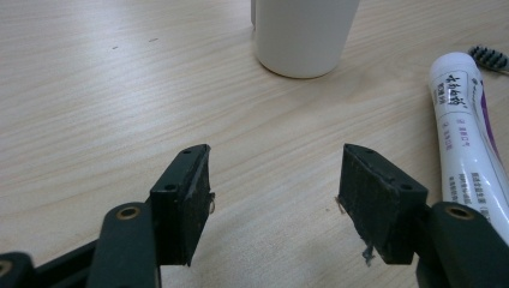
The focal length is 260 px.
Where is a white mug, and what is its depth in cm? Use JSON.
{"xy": [304, 36], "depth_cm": 17.0}
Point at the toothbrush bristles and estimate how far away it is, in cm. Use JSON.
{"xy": [489, 57], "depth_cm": 22.1}
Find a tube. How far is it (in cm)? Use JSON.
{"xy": [468, 126], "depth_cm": 12.6}
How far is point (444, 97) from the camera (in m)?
0.149
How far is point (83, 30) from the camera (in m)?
0.233
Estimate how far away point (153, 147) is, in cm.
14.1
